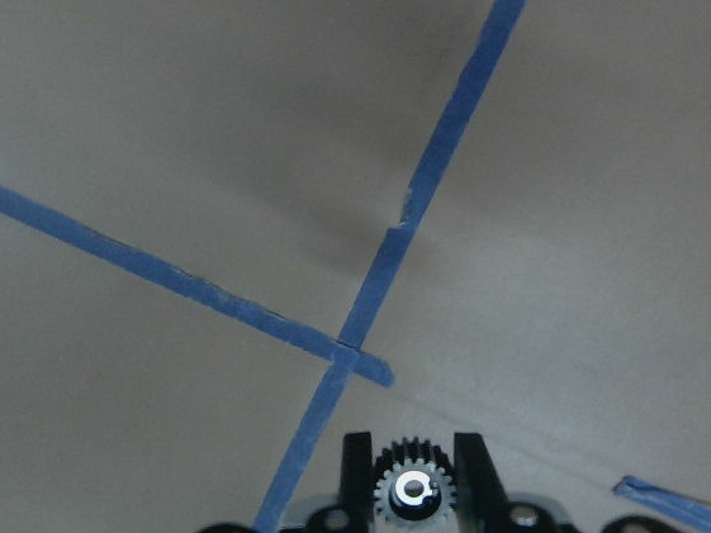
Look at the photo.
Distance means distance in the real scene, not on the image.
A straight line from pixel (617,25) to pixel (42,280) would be 23.7 centimetres long.
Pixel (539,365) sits 23.0 centimetres from the camera.
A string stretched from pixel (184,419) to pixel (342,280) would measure 8.9 centimetres.
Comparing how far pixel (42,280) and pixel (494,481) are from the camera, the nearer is pixel (494,481).
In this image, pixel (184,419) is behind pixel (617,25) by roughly 4.3 centimetres.
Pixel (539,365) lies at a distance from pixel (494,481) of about 10.8 centimetres.
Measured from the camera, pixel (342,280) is 22.9 centimetres away.
